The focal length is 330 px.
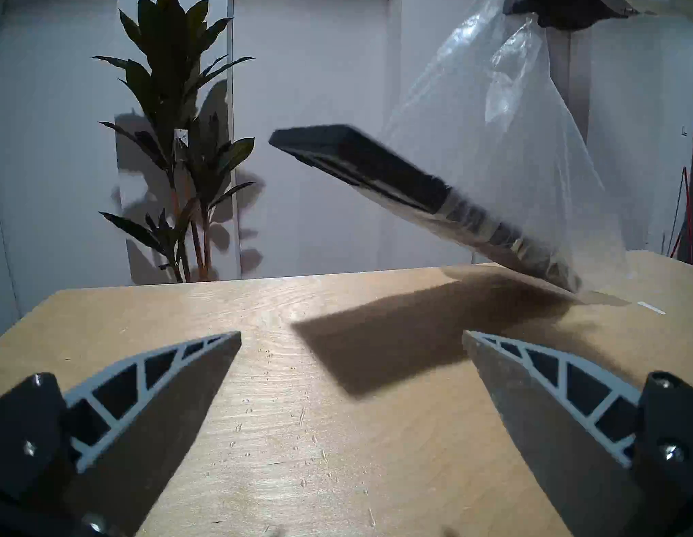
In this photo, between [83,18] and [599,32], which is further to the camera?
[599,32]

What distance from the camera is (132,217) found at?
1421mm

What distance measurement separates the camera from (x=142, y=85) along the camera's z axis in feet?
3.49

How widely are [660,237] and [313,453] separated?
3.67 m

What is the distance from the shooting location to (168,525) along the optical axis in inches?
6.38

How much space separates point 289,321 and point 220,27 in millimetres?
1221

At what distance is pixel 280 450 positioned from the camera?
22.2 centimetres

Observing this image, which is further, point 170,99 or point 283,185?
point 283,185

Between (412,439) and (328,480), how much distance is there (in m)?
0.07

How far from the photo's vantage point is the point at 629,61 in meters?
1.71

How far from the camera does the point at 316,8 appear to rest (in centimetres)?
145.8

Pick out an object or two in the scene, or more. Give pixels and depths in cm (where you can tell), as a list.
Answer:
- wrapping (538, 172)
- small white strip (651, 307): 40.7 cm
- keyboard (405, 187)

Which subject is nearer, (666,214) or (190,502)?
(190,502)

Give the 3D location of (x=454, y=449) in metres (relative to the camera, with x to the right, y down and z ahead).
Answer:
(0.073, 0.125, 0.220)

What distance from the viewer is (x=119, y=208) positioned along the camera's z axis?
60.83 inches

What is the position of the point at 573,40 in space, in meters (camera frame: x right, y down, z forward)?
(1.464, -1.454, 1.739)

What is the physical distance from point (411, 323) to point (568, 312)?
218 mm

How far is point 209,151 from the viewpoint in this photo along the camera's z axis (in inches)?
53.30
